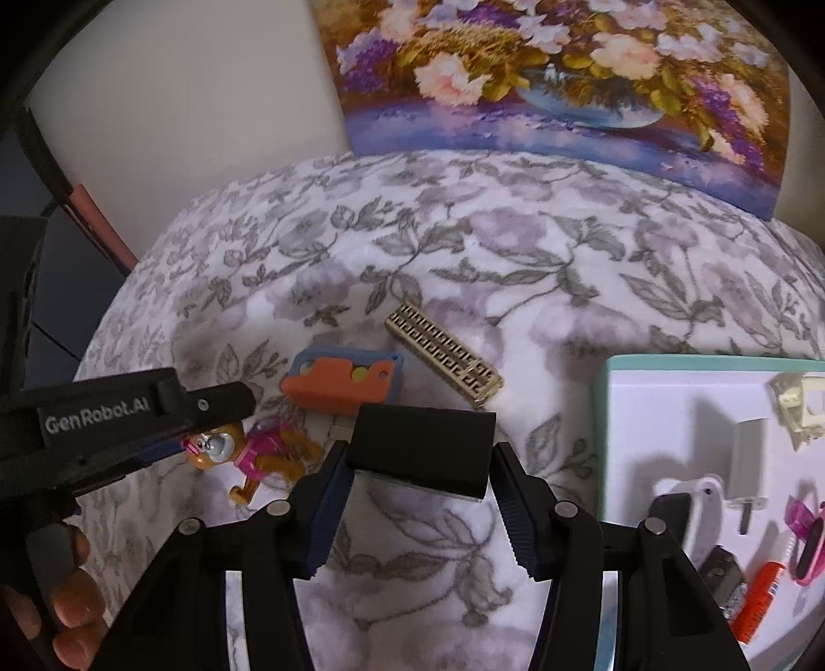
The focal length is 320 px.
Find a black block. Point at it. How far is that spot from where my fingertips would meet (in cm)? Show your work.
Where the fingertips would meet: pixel (420, 451), depth ≈ 12.9 cm
Black block: pixel (433, 448), depth ≈ 9.9 cm
Ahead = object depth − fingertip depth = 9.9 − 12.9 = -3.0 cm
Right of the fingertips ≈ 0.4 cm
Down from the fingertips ≈ -1.0 cm
Straight-line distance = √(ahead² + right² + down²) = √((-3.0)² + 0.4² + (-1.0)²) = 3.2 cm
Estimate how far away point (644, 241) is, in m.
0.20
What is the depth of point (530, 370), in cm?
17.2
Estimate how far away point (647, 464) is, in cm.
12.9
